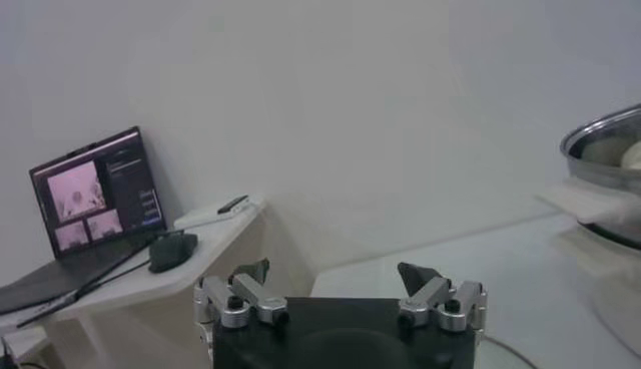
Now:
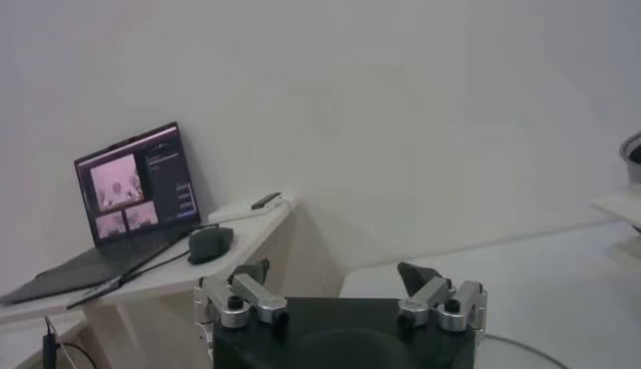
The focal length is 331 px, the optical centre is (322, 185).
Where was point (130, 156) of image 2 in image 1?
[90, 164]
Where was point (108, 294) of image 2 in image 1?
[64, 309]
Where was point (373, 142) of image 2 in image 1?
[337, 143]
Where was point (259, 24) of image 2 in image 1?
[219, 26]
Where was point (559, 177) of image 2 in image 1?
[515, 172]
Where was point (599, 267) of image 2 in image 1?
[551, 256]
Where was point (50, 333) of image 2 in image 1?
[7, 354]
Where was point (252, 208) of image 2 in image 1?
[219, 212]
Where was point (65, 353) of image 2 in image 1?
out of view
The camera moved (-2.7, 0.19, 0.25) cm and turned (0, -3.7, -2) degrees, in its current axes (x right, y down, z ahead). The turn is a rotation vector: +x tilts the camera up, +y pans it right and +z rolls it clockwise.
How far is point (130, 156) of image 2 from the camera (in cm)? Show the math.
In image 1: (90, 164)
Lens distortion: small
With the camera's turn undone = (90, 164) rotated by (0, 3.7, 2) degrees = (121, 157)
Shift in x = 121 − 130 = -9 px, too small to triangulate
Depth by eye ≈ 84.8 cm
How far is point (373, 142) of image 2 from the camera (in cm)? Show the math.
In image 1: (337, 143)
Lens distortion: small
With the camera's turn undone = (337, 143) rotated by (0, 3.7, 2) degrees = (360, 144)
Shift in x = 360 − 373 = -13 px
Pixels from centre = 360 − 322 = 38 px
Depth = (focal length × move right − pixels from centre × move ahead) / shift = (331 × (-2.7) − 38 × 0.25) / (-13) = (-893.7 − 9.5) / (-13) = -903.2 / (-13) = 69.5 cm
